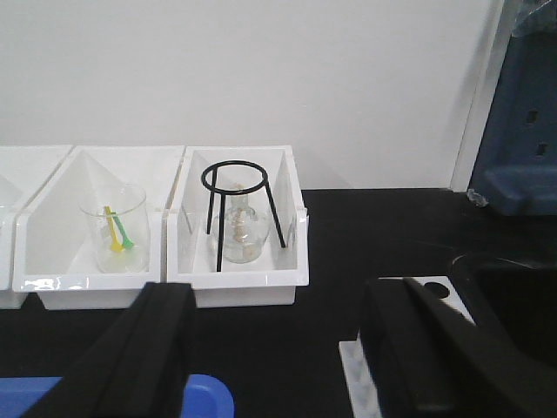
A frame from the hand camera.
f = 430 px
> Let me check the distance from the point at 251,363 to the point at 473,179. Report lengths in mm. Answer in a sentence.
The distance of the point at 251,363 from the point at 473,179 is about 484 millimeters.
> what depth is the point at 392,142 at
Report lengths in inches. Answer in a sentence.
The estimated depth of the point at 392,142 from the camera is 28.0 inches.
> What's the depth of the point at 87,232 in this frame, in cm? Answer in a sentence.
Relative to the camera, the point at 87,232 sits at a depth of 61.7 centimeters.
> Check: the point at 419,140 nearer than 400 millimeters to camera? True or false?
False.
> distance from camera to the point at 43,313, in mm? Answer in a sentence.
The range from the camera to the point at 43,313 is 504 millimeters.
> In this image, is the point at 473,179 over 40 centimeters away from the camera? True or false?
True.
